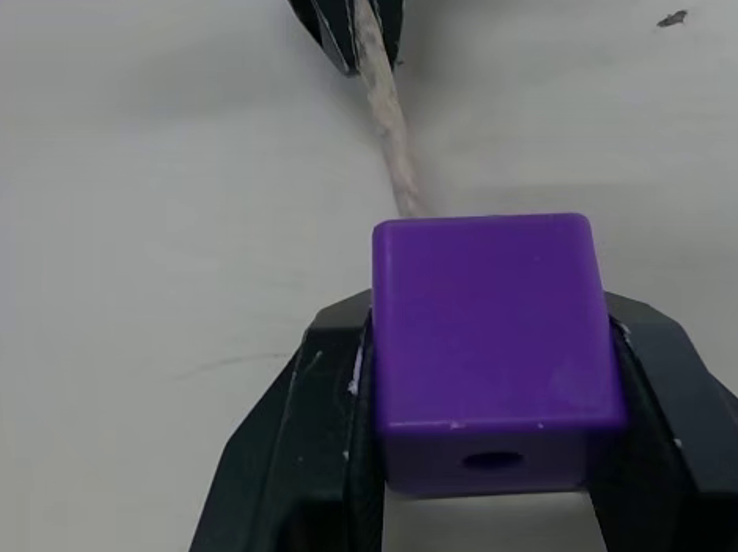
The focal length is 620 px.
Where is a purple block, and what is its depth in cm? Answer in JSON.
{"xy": [500, 399], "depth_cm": 6.9}
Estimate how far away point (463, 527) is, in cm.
8.6
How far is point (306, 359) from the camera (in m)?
0.07
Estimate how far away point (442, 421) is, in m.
0.07
